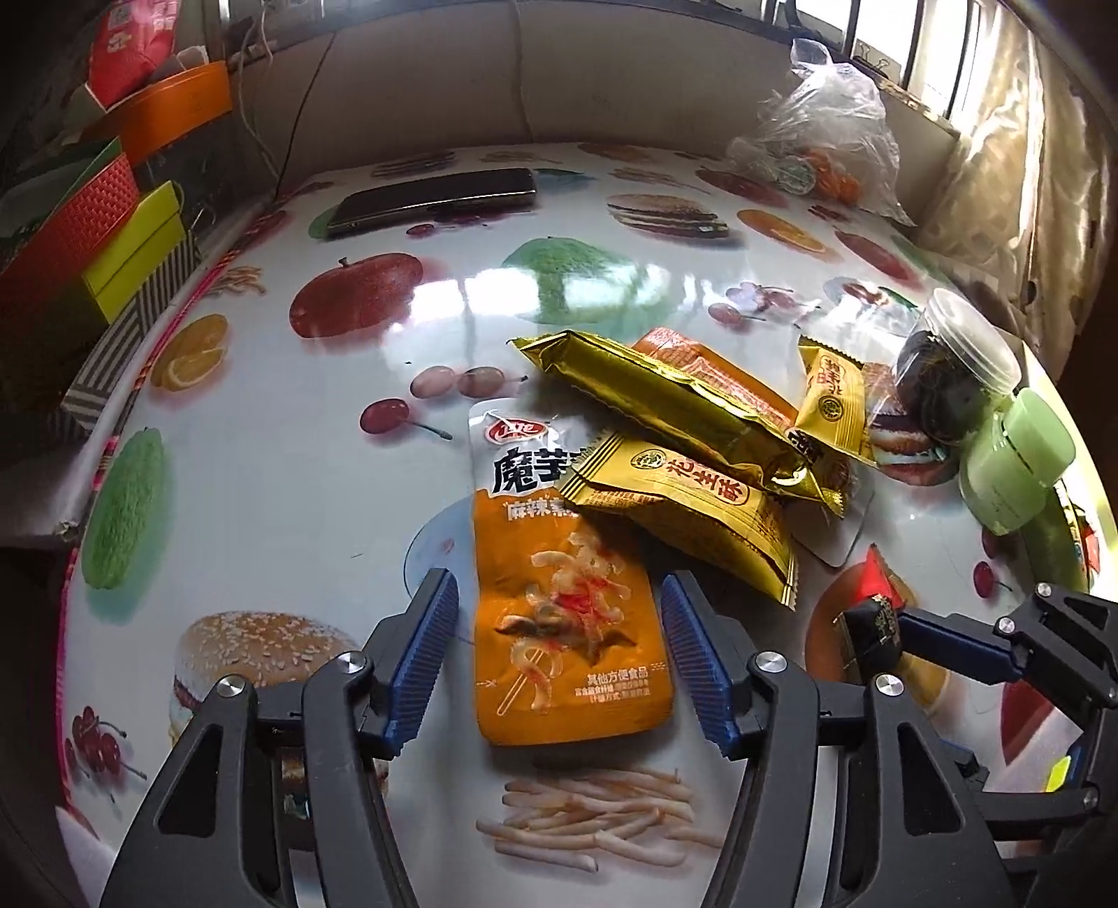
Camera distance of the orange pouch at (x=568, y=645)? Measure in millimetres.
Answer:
~108 millimetres
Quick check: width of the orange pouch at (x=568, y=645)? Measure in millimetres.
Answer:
~49 millimetres
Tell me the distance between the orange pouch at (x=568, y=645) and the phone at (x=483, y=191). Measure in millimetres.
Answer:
~309 millimetres
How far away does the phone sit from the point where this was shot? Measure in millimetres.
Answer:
~271 millimetres
